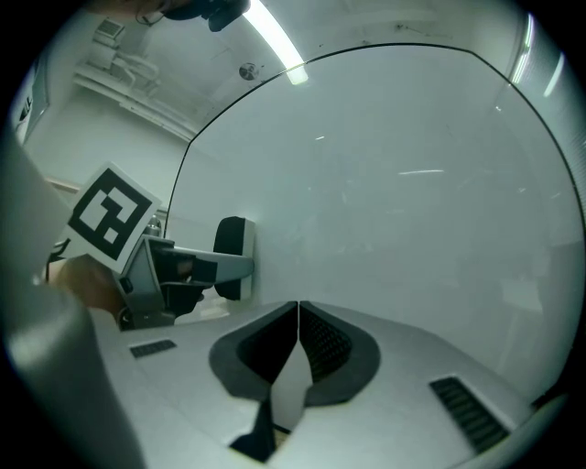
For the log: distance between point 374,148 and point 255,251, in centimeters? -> That's roughly 19 cm.
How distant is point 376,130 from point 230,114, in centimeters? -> That's roughly 45 cm.
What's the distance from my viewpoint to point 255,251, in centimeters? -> Approximately 18 cm.
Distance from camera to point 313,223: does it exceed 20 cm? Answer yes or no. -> No
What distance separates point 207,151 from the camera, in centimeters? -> The camera is 34 cm from point 207,151.
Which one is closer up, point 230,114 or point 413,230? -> Going with point 413,230.
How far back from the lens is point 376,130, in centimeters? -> 13 cm, roughly.
